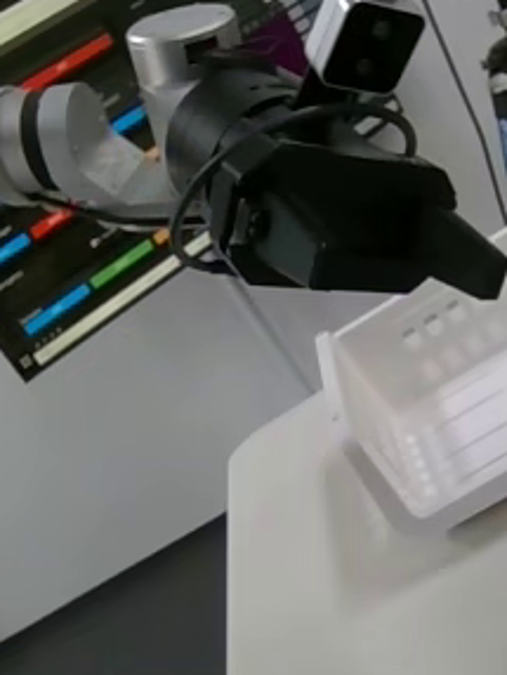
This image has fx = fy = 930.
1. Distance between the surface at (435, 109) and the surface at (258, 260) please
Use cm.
The distance is about 218.8 cm.
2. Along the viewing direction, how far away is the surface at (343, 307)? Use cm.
About 266.1 cm.
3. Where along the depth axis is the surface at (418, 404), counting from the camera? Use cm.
Somewhere near 91.2 cm.
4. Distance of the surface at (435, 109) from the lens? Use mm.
2503 mm.
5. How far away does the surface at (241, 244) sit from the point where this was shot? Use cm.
43.3 cm or so.
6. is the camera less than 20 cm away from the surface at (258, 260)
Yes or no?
No.
